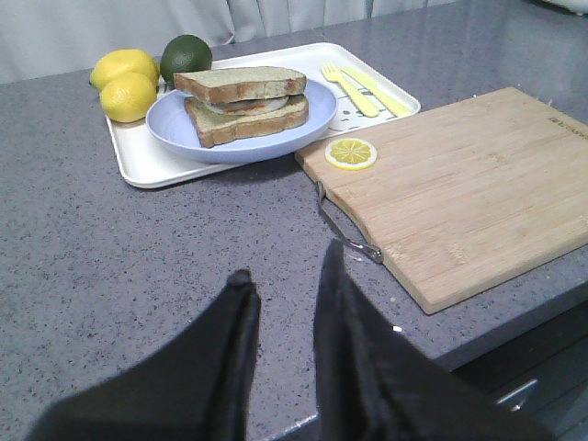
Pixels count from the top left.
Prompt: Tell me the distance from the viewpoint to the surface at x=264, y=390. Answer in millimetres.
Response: 309

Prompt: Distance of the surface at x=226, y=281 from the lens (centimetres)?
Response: 38

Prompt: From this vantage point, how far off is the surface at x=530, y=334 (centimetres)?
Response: 39

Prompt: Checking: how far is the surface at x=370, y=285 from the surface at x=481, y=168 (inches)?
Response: 8

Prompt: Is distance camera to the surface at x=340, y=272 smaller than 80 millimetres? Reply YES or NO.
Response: NO.

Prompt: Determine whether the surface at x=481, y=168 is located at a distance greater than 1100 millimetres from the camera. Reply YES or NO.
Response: NO.

